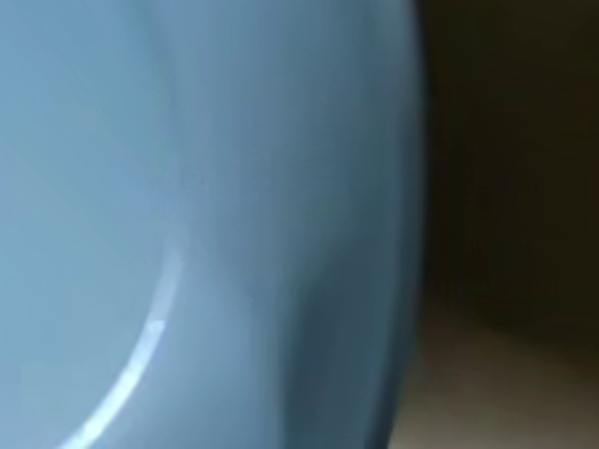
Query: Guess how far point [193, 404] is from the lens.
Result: Estimated at 12.7 cm.
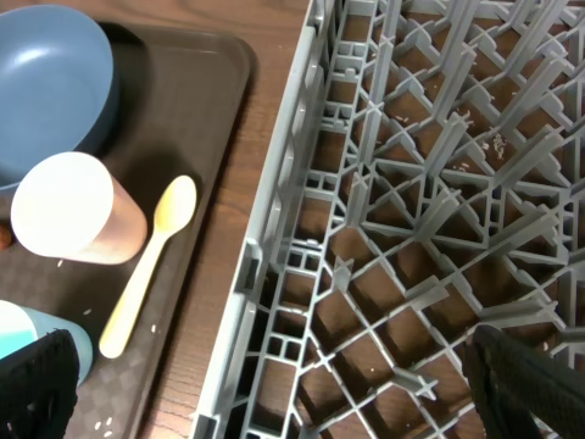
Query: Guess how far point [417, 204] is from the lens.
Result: Estimated at 31.7 cm.
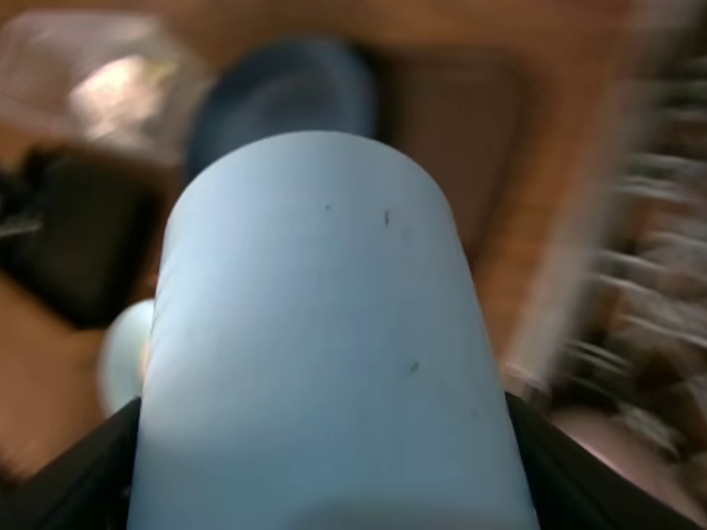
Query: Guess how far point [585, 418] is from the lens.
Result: Estimated at 31.0 cm.
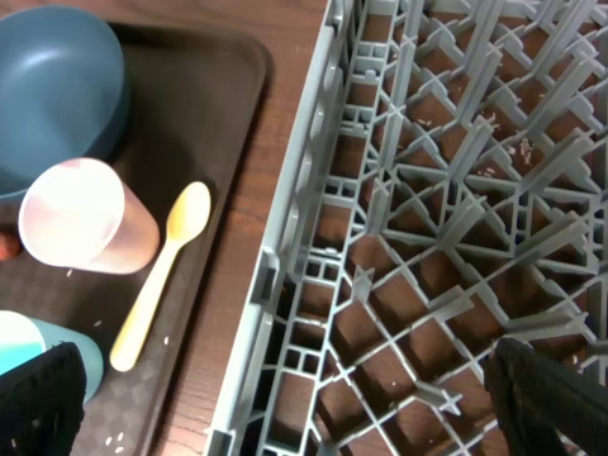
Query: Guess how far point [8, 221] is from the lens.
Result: Estimated at 36.2 cm.
